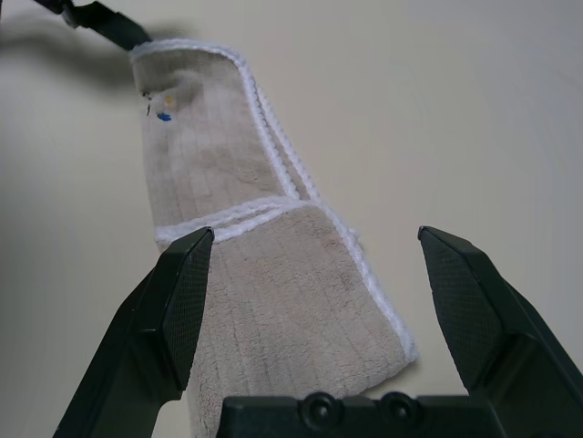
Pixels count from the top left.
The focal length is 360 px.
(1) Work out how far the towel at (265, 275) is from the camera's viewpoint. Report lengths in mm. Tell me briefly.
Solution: Depth: 198 millimeters.
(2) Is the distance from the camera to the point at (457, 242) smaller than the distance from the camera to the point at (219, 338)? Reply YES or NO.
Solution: YES
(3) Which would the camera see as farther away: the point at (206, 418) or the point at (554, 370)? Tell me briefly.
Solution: Farther: the point at (206, 418)
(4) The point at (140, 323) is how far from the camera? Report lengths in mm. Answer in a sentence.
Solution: It's about 78 millimeters away.
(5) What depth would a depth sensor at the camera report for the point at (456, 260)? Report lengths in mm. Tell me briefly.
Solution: 98 millimeters, roughly.
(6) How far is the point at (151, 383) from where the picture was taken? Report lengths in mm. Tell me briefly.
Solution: Depth: 82 millimeters.
